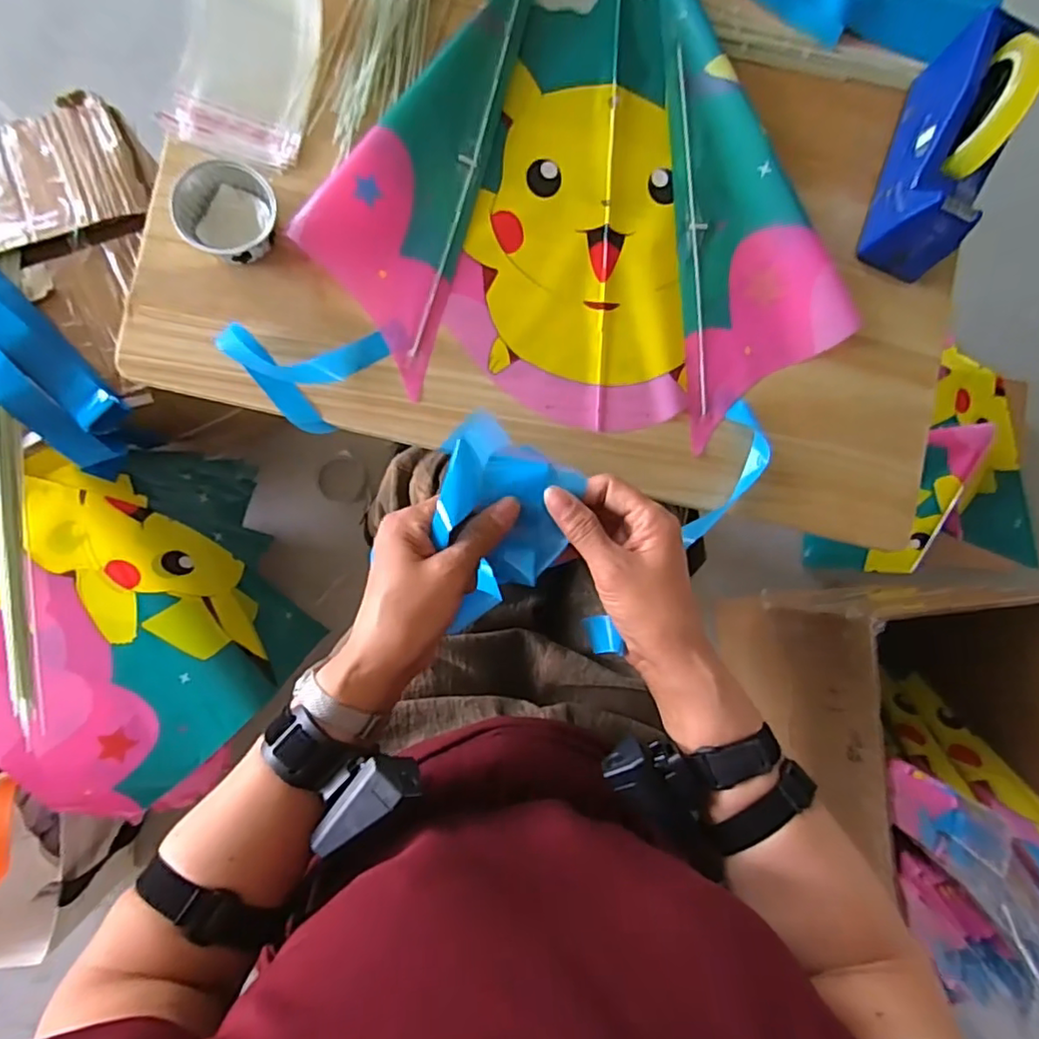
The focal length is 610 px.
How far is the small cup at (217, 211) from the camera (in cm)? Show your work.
Edge pixels: (170, 211), (277, 211)
Real size ≈ 9.3 cm
Apparent size = 277 - 170 = 107 px
Depth = focal length * real size / apparent size = 610 * 9.3 / 107 = 53.0 cm
